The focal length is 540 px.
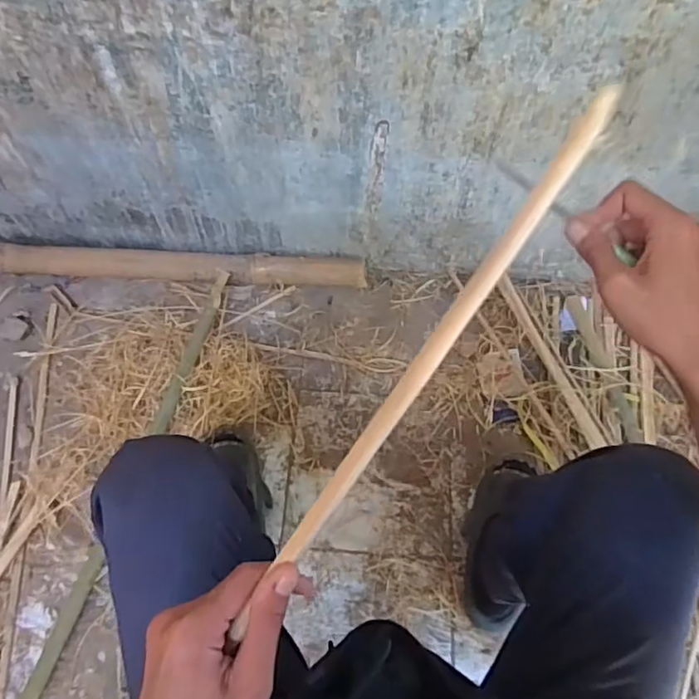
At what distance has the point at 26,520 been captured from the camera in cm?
99.8

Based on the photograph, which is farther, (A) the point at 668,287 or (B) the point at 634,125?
(B) the point at 634,125

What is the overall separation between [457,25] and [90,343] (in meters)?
0.917

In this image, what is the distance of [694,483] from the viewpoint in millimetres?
442

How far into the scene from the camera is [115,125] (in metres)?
0.941

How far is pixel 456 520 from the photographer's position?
1.004m

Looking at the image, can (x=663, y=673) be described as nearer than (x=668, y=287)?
No

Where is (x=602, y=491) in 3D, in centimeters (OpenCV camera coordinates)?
(23.0, 13.0, 49.6)

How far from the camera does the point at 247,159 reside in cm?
98.8

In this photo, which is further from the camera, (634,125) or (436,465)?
(436,465)

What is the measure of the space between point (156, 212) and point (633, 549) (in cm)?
103.8

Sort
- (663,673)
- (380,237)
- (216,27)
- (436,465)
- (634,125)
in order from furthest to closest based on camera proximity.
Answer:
(380,237), (436,465), (634,125), (216,27), (663,673)

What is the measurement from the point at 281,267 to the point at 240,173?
0.240 m

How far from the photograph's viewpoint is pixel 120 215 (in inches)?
45.53

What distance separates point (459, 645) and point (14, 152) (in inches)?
47.08

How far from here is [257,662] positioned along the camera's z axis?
1.009 ft

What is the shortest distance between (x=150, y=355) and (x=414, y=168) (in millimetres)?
618

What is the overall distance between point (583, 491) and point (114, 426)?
2.751 feet

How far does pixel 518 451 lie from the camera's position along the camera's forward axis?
105.6cm

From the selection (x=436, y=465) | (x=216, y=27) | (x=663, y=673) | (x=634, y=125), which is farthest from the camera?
(x=436, y=465)

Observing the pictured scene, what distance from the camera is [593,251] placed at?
403 millimetres

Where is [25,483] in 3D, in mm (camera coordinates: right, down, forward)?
(-610, 252, 1025)

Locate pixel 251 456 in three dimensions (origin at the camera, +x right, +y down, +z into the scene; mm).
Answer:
(-185, 201, 1025)
